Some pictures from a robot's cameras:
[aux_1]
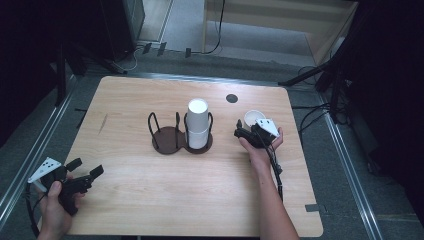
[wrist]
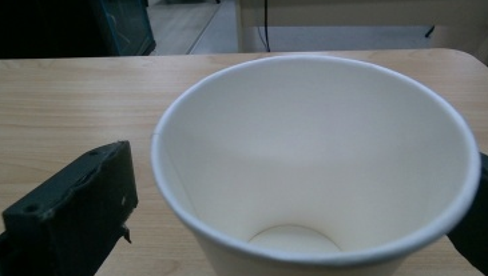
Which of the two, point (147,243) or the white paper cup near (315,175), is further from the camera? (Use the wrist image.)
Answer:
Point (147,243).
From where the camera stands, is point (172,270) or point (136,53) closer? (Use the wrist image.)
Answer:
Point (172,270).
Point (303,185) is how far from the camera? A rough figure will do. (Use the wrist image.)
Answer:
130 mm.
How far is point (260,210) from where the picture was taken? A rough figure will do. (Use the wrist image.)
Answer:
137 mm.
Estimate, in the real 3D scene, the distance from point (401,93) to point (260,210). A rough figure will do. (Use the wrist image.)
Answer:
81 mm.
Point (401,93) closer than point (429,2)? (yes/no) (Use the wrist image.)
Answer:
Yes.
